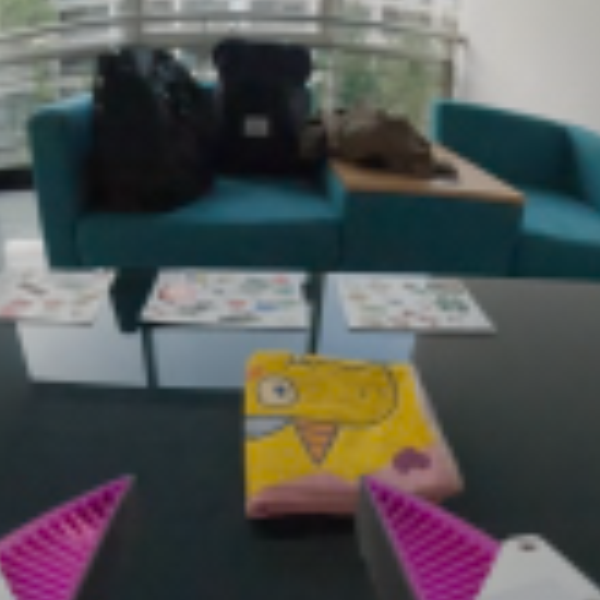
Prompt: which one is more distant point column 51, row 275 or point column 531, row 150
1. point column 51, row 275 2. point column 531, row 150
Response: 2

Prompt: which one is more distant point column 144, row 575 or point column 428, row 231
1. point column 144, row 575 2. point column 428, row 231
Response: 2

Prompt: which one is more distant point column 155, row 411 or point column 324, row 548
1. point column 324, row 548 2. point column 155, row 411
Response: 2

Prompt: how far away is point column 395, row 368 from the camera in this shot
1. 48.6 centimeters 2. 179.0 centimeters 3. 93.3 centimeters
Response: 1

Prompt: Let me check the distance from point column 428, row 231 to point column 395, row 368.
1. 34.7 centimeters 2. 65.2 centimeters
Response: 2

